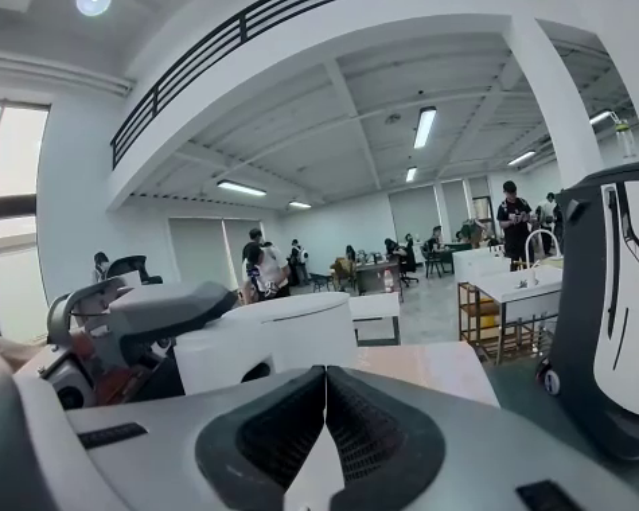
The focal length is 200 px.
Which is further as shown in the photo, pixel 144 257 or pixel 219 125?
pixel 219 125

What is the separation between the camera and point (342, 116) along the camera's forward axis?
2.470m

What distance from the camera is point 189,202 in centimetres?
407.6

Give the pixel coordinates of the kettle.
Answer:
[296, 327]

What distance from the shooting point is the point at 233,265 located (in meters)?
4.927

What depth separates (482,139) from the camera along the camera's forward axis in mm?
3219

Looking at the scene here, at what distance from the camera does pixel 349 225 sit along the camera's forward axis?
15.653ft

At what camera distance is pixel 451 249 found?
14.224ft

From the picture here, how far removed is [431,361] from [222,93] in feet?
7.254

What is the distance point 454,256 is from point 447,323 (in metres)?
2.046

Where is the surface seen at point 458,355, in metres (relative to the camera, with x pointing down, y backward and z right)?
(0.242, -0.405, 0.338)

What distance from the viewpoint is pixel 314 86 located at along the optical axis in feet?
6.045

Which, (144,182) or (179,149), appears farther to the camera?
(144,182)

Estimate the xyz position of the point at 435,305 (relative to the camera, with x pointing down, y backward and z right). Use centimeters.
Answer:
(82.6, -303.3, 191.8)

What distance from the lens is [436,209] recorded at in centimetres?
448.1

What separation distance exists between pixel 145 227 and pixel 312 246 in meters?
3.575

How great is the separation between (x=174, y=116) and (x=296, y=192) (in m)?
3.030

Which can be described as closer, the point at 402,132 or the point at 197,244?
the point at 402,132
